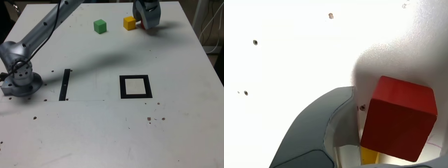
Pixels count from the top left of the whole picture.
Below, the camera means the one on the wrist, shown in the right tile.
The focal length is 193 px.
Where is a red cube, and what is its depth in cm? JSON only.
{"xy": [399, 118], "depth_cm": 11.2}
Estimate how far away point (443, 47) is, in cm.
12.8
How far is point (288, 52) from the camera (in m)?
0.161
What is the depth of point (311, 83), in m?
0.169
